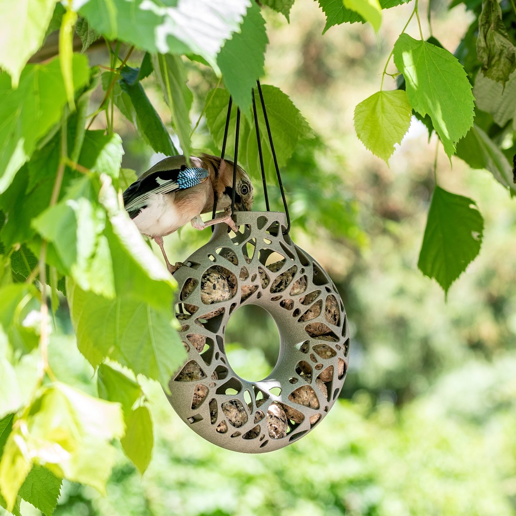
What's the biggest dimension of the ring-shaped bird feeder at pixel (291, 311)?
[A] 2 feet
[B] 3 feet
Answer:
A
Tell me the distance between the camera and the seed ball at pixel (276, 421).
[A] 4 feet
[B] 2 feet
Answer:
A
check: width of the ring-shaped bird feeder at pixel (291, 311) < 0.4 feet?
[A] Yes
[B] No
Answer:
B
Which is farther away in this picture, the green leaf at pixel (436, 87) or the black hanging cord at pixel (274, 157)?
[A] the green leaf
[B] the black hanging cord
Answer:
B
